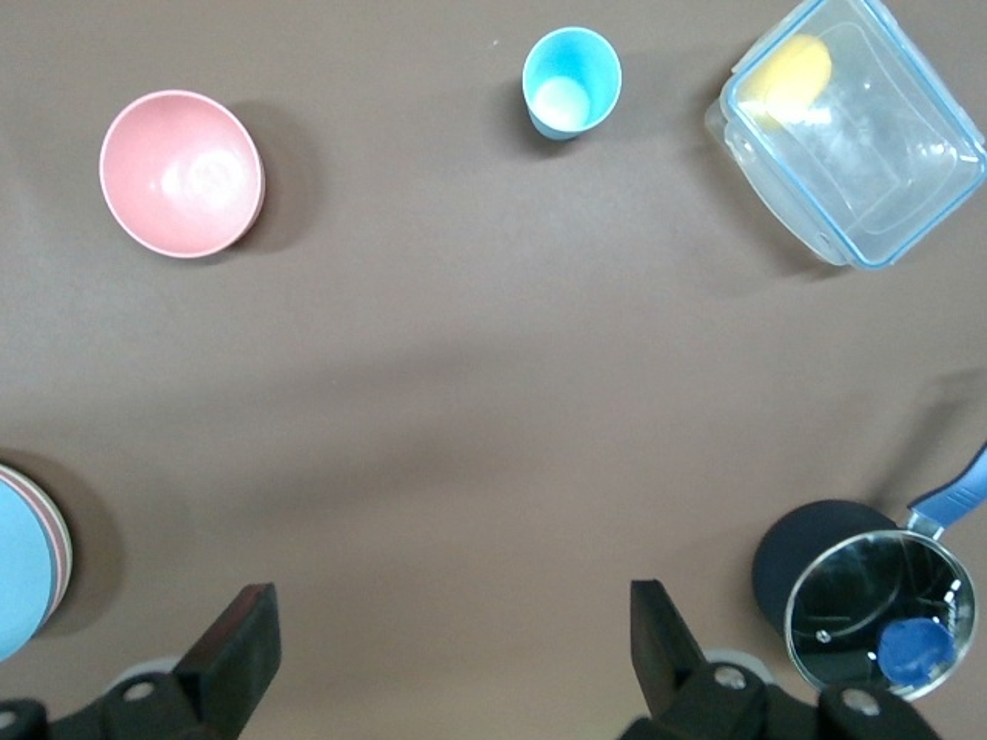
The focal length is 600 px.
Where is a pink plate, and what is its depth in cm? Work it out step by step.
Pixel: (179, 162)
Edge pixels: (181, 91), (181, 256)
Apparent span = 256 - 91 = 165 px
True span: about 13.9 cm
Distance from the camera = focal length * true span / apparent span = 600 * 13.9 / 165 = 50.5 cm
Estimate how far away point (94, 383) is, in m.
0.582
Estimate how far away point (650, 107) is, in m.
0.539
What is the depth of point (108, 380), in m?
0.581
